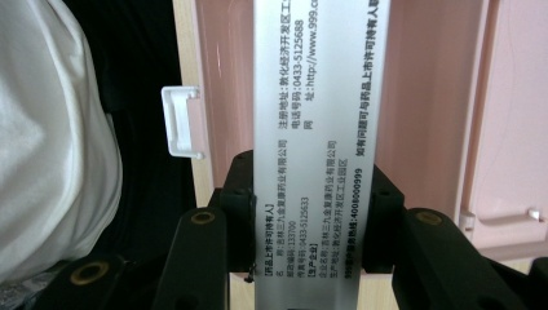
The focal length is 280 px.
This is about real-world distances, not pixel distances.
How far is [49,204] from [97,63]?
0.145m

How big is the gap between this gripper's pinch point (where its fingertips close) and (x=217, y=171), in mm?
80

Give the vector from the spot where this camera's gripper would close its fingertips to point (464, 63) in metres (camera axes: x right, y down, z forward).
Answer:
(0.102, -0.059, 0.049)

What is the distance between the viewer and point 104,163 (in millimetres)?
305

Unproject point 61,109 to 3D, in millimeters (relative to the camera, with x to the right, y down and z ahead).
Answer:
(-195, -42, 257)

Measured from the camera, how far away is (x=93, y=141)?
29.0 centimetres

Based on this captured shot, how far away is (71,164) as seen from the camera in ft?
0.885

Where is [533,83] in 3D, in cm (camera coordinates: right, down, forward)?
(17.8, -4.9, 19.2)

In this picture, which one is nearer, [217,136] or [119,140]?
[217,136]

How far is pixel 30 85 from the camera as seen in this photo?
0.241 metres

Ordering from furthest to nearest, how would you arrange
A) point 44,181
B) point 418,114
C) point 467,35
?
point 44,181 > point 418,114 > point 467,35

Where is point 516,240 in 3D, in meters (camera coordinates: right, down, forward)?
(0.184, 0.065, 0.211)

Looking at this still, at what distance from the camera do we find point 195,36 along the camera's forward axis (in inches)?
5.89

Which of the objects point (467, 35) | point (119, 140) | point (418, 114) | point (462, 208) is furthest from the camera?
point (119, 140)

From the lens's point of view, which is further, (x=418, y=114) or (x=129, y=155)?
(x=129, y=155)

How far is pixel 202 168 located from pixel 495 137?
0.756 ft

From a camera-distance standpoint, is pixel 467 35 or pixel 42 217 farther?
pixel 42 217

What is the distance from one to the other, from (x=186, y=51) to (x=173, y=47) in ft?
0.382

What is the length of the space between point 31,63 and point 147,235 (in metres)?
0.251

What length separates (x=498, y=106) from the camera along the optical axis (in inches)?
7.25

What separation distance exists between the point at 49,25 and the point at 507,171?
1.324 feet

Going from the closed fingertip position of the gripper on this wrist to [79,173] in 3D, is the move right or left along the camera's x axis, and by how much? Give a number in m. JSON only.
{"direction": "left", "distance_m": 0.199}

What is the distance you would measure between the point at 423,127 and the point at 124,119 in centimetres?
29.8

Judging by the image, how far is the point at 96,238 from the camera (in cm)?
36.3

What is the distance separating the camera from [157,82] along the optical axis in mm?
347

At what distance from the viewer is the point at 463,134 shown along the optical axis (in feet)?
0.542

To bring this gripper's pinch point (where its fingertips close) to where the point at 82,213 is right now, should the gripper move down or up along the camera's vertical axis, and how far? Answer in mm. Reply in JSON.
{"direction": "down", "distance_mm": 57}
